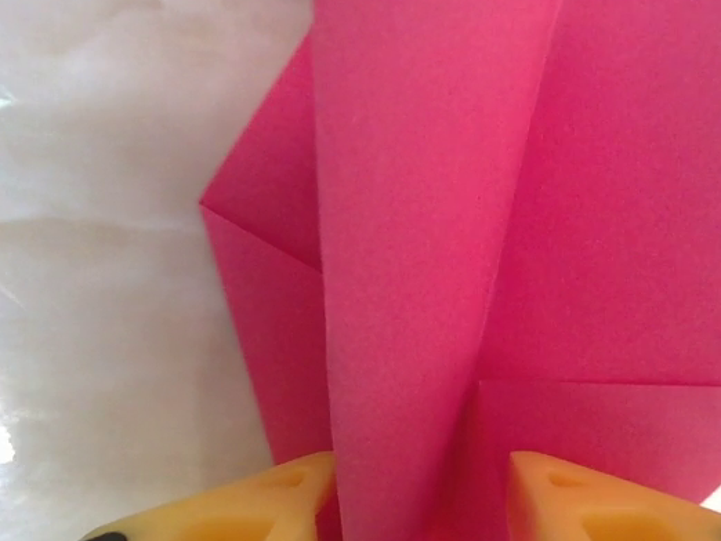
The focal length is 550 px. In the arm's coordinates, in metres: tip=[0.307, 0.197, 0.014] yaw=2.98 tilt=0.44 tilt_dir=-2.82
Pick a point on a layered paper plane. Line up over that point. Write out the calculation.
Layered paper plane: at (536, 211)
Spot straight below the gripper: (429, 477)
Error right in the picture ≈ 0.024 m
Error up in the picture ≈ 0.043 m
Picture right, in the arm's axes = (cos(yaw), sin(yaw)) = (cos(2.98), sin(2.98)) = (-0.987, 0.161)
Picture up, in the arm's axes = (-sin(yaw), cos(yaw)) = (-0.161, -0.987)
Move = error right × picture right + error up × picture up = 0.024 × (-0.987, 0.161) + 0.043 × (-0.161, -0.987) = (-0.031, -0.039) m
Goal = tip + move = (0.307, 0.197) + (-0.031, -0.039) = (0.276, 0.158) m
Distance to move = √((-0.031)² + (-0.039)²) = 0.050 m
Lined up before moving (within 0.02 m)? 0.050 ≥ 0.02, so no
